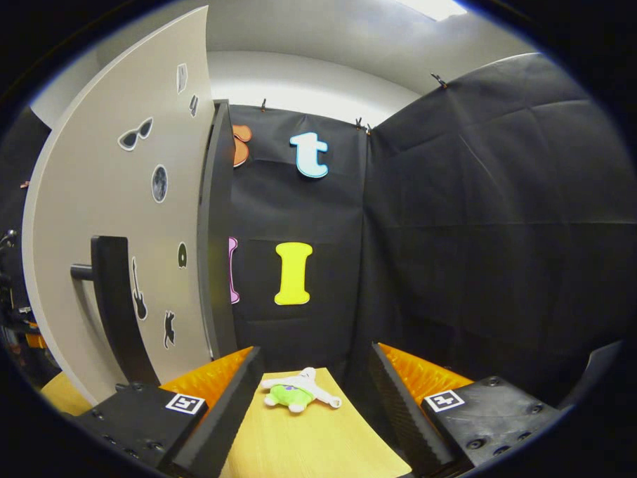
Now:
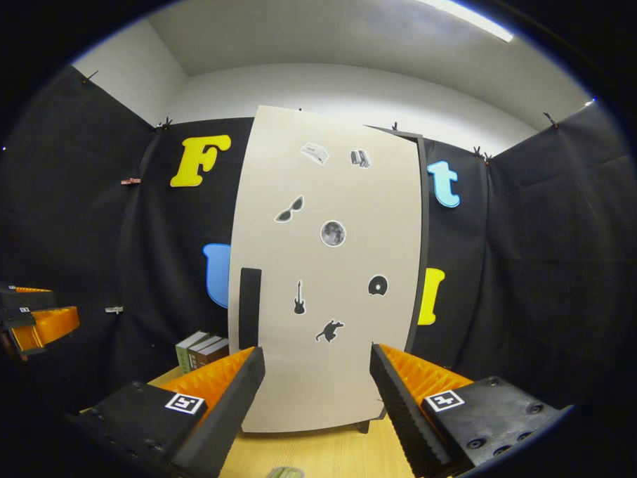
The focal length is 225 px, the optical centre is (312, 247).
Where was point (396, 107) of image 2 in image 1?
[271, 84]
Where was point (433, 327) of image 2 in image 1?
[307, 307]
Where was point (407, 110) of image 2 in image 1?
[279, 87]
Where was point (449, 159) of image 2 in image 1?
[321, 131]
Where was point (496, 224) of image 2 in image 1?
[373, 193]
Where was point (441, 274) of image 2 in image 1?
[307, 248]
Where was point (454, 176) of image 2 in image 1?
[323, 146]
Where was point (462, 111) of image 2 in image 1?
[350, 85]
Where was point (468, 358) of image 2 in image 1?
[362, 338]
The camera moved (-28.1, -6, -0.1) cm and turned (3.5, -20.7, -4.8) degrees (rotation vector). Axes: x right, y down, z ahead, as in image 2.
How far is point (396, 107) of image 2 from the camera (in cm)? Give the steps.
Same point in image 1: (271, 84)
Lens distortion: too large to triangulate
Depth ~ 102.5 cm
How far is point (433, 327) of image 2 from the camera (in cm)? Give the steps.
Same point in image 1: (307, 307)
Lens distortion: too large to triangulate
Depth ~ 93.8 cm
